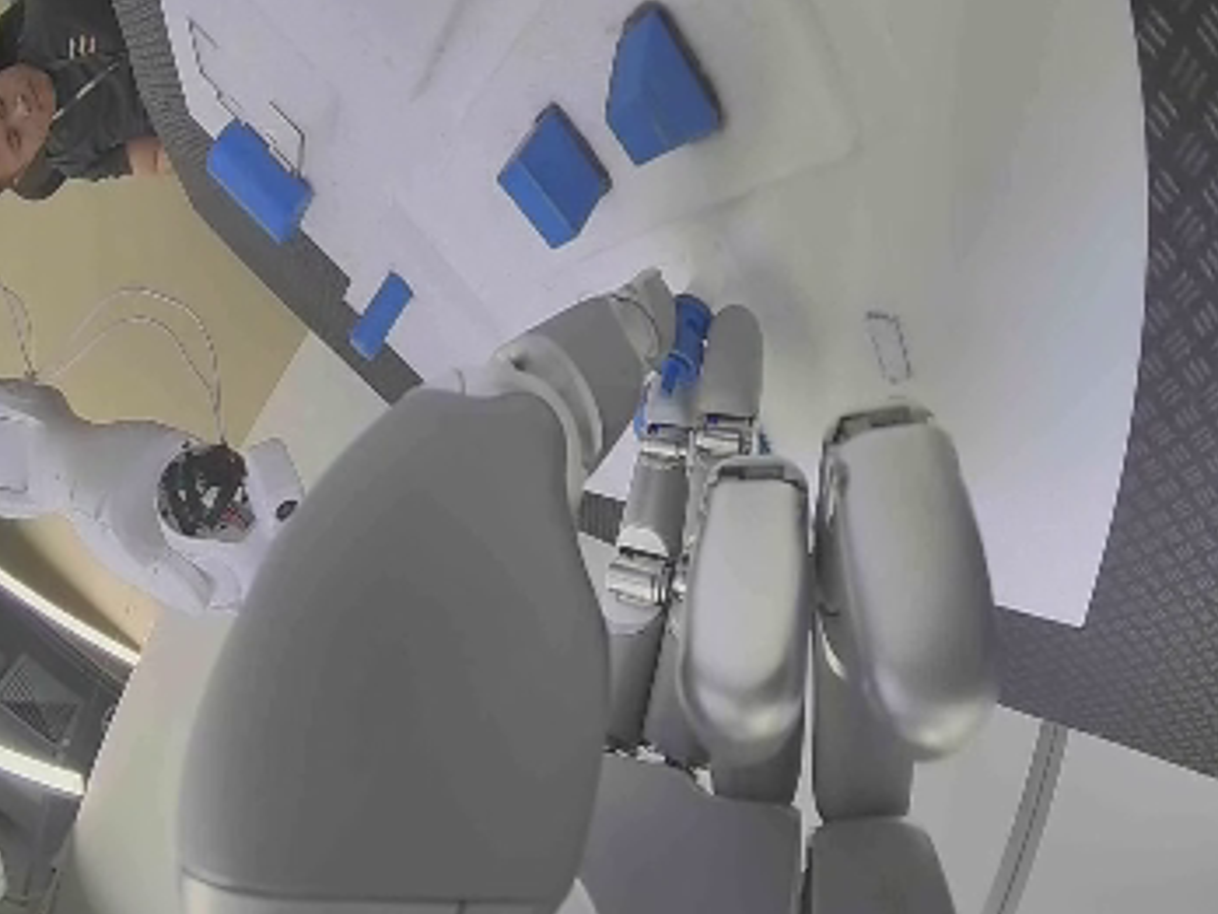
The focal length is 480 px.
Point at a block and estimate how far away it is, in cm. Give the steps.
Position in the image: (551, 176)
Endpoints: (525, 140), (587, 217)
Span in the image = √((587 − 525)² + (217 − 140)²) = 99 px
Physical span ≈ 2.0 cm
Depth = focal length × physical span ÷ span in the image = 480 × 2.0 ÷ 99 = 9.7 cm
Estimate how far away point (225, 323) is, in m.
1.275
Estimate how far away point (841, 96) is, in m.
0.063
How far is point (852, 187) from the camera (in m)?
0.076
